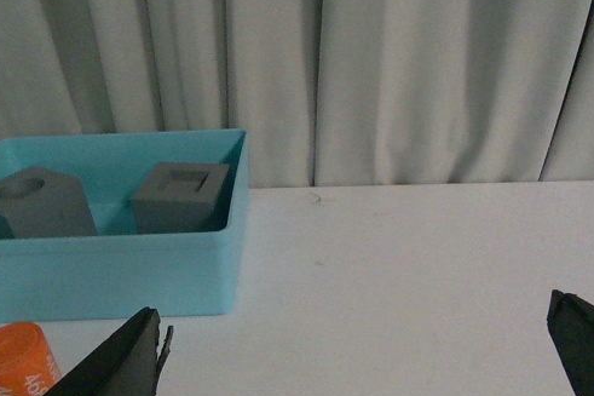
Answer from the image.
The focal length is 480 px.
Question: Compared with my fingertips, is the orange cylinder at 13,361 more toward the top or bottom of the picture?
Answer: bottom

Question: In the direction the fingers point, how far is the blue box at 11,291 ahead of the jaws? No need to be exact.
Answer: 11 in

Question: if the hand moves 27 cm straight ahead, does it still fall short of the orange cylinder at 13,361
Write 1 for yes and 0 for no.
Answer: 0

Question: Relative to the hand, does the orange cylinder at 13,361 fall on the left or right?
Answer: left

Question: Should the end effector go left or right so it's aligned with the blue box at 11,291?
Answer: left

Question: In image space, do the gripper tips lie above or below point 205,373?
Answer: above

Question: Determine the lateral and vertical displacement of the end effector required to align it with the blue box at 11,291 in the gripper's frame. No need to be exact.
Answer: 11 in to the left; 9 in down

